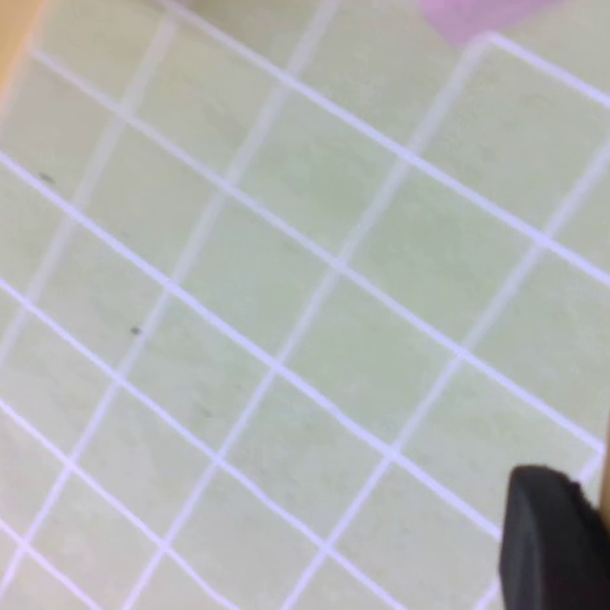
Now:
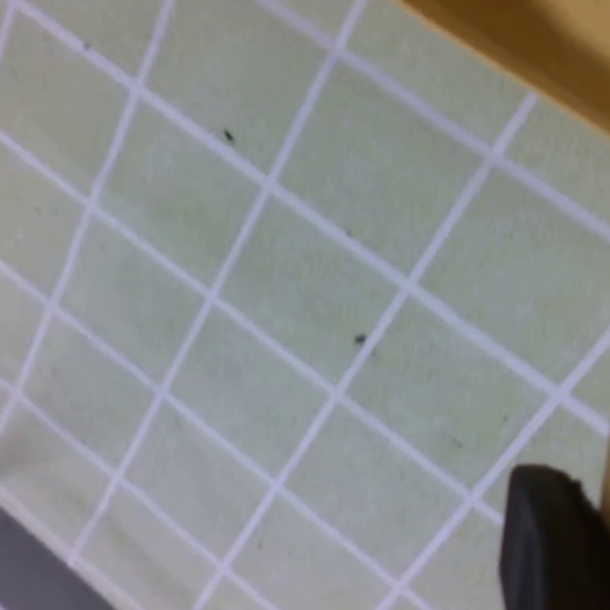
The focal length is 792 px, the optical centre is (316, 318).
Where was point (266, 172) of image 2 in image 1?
[67, 201]
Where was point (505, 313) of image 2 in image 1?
[232, 305]
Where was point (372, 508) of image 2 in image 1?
[142, 477]
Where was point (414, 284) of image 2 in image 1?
[170, 286]
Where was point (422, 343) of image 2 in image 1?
[176, 333]
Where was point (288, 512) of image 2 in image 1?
[78, 487]
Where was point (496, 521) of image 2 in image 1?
[232, 480]
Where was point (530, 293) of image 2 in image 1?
[248, 289]
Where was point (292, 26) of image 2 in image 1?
[86, 95]
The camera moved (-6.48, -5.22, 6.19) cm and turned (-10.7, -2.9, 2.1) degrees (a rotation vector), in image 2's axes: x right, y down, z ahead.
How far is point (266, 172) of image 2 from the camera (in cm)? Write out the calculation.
In image 1: (67, 201)
Lens distortion: small
With the camera's turn undone = (67, 201) rotated by (10.7, 2.9, -2.1) degrees = (93, 56)
Disparity in x = 93 - 266 = -173 px
Pixels from centre = 93 - 316 = -223 px
Depth = (focal length * move right - pixels from centre * move ahead) / disparity = (792 * (-6.48) - (-223) * 6.19) / (-173) = (-5132.16 - (-1380.37)) / (-173) = -3751.79 / (-173) = 21.7 cm
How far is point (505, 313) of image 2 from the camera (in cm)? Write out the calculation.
In image 1: (232, 305)
Lens distortion: small
With the camera's turn undone = (232, 305) rotated by (10.7, 2.9, -2.1) degrees = (268, 158)
Disparity in x = 268 - 505 = -237 px
Pixels from centre = 268 - 316 = -48 px
Depth = (focal length * move right - pixels from centre * move ahead) / disparity = (792 * (-6.48) - (-48) * 6.19) / (-237) = (-5132.16 - (-297.12)) / (-237) = -4835.04 / (-237) = 20.4 cm
